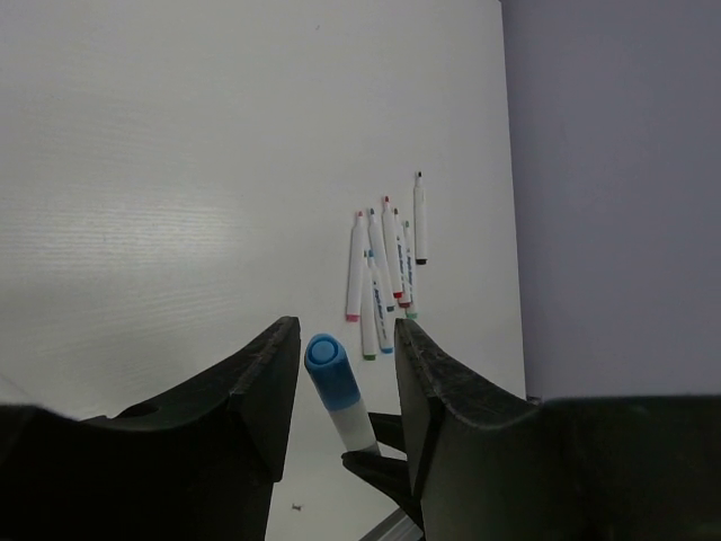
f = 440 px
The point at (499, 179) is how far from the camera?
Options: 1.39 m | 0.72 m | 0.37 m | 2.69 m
0.72 m

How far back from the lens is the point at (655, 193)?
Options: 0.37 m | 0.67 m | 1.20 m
0.67 m

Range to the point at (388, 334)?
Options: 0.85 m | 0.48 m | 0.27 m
0.48 m

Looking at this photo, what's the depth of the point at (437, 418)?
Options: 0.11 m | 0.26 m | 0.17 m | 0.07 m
0.07 m

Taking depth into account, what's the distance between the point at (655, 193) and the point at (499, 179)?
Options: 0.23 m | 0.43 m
0.23 m

